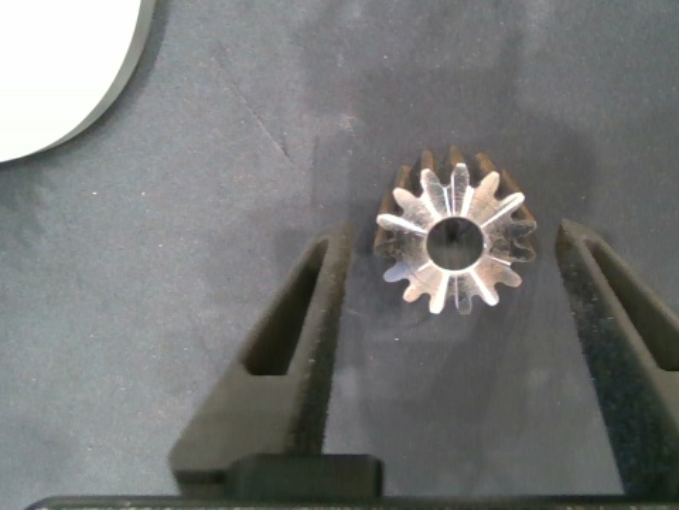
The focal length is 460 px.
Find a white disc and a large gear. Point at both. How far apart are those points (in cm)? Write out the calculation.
White disc: pixel (45, 51), depth ≈ 12.0 cm
Large gear: pixel (474, 269), depth ≈ 11.8 cm
Offset across the image ≈ 12.6 cm
Depth offset = 12.0 - 11.8 = 0.2 cm
Straight-line distance = √(offset across the image² + depth offset²) = √(12.6² + 0.2²) = 12.6 cm
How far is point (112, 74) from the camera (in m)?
0.122
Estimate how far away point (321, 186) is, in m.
0.139
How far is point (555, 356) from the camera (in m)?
0.162
